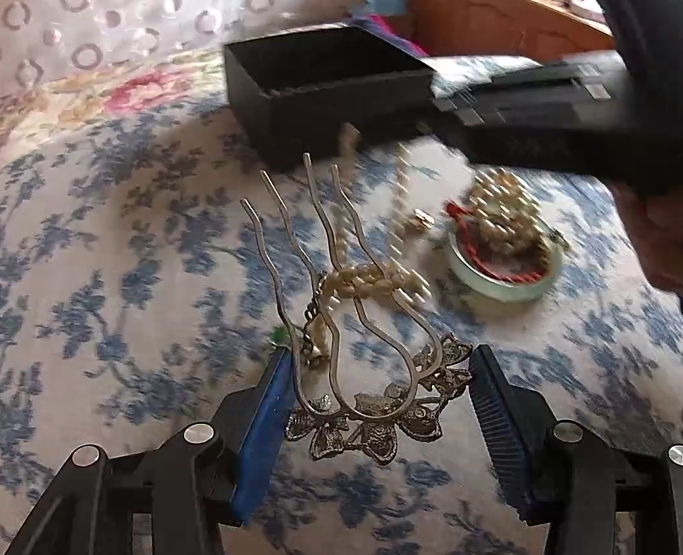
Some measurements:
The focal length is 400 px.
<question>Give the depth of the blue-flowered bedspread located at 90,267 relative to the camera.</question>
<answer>About 20.5 centimetres from the camera.</answer>
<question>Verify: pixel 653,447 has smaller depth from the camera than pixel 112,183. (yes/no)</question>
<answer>yes</answer>
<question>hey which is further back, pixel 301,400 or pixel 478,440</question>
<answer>I'd go with pixel 478,440.</answer>
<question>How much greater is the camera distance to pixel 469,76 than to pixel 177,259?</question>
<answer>Estimated 17.8 centimetres.</answer>
